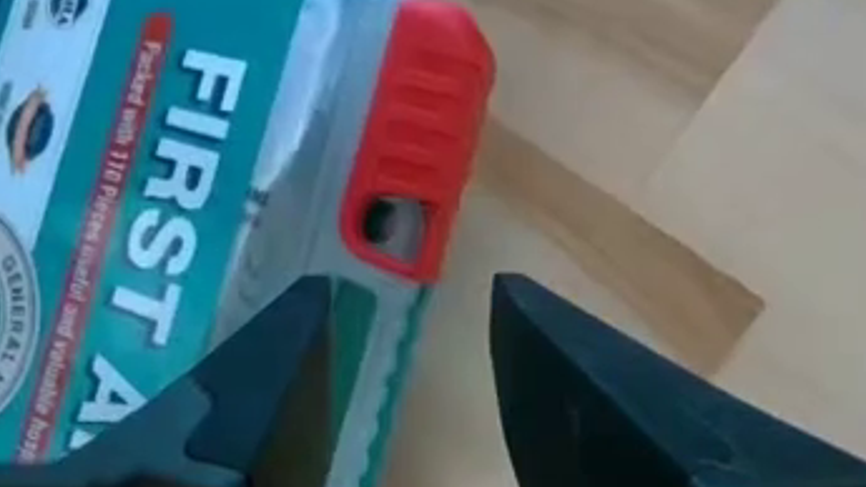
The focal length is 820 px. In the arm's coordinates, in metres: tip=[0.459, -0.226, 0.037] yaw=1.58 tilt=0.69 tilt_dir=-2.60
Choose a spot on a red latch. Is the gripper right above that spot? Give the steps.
Red latch: at (417, 124)
Going straight down, the gripper lands at: (480, 323)
Error right in the picture ≈ 0.001 m
Error up in the picture ≈ 0.025 m
Picture right, in the arm's axes = (cos(yaw), sin(yaw)) = (cos(1.58), sin(1.58)) = (-0.009, 1.000)
Picture up, in the arm's axes = (-sin(yaw), cos(yaw)) = (-1.000, -0.009)
Move = error right × picture right + error up × picture up = 0.001 × (-0.009, 1.000) + 0.025 × (-1.000, -0.009) = (-0.025, 0.001) m
Goal = tip + move = (0.459, -0.226) + (-0.025, 0.001) = (0.434, -0.225) m
Distance to move = √((-0.025)² + 0.001²) = 0.025 m
Lined up (within 0.02 m)? 0.025 ≥ 0.02, so no
